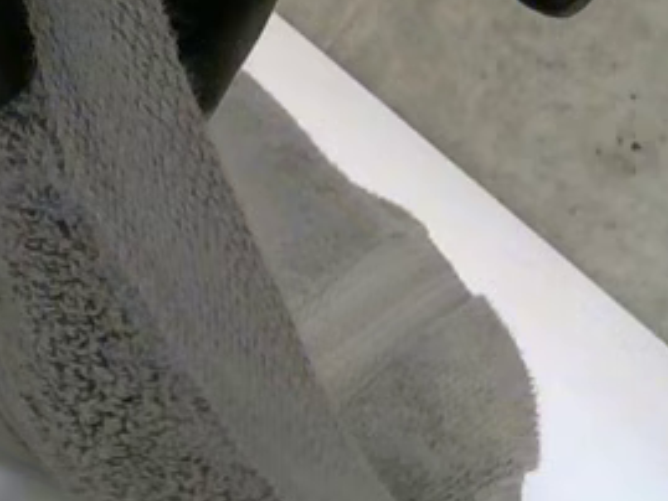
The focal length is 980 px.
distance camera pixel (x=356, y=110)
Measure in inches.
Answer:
25.1 in
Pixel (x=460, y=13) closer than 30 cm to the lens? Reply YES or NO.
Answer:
NO
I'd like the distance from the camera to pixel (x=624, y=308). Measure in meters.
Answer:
0.622 m
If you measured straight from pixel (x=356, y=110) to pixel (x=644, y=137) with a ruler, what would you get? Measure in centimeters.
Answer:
17.1 cm
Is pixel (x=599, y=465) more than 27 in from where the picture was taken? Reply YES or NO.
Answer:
NO
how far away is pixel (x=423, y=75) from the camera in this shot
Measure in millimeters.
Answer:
677 mm
